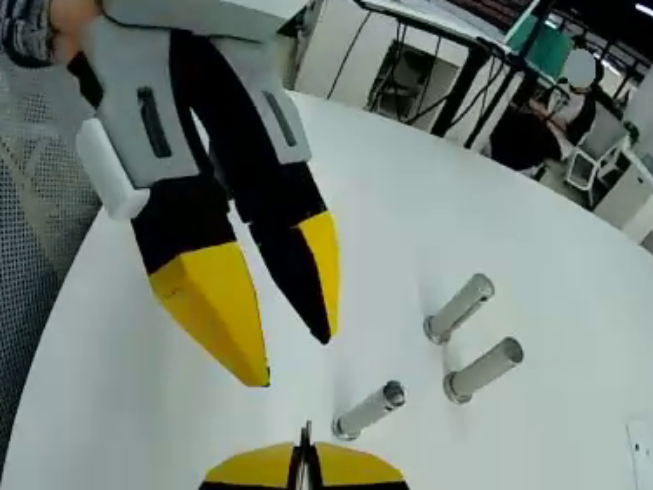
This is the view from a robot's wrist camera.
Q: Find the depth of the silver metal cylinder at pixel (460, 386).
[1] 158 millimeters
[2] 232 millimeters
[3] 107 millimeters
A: 2
